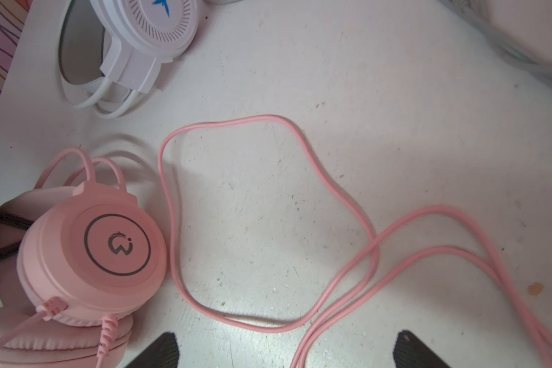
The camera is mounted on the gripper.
Prompt: Before grasping the white headphones at pixel (145, 33), should you move the gripper right?
Response: no

Prompt: From the fingertips, how far forward (along the gripper axis) is the white headphones at pixel (145, 33) in centimetres? Leave out the unit.
Response: 20.5

Prompt: Estimate the vertical offset, in the gripper's own frame, from the end-effector axis to the white headphones at pixel (145, 33). (in centimetres) Leave out the unit. Use signs: + is down.
Response: -12.6

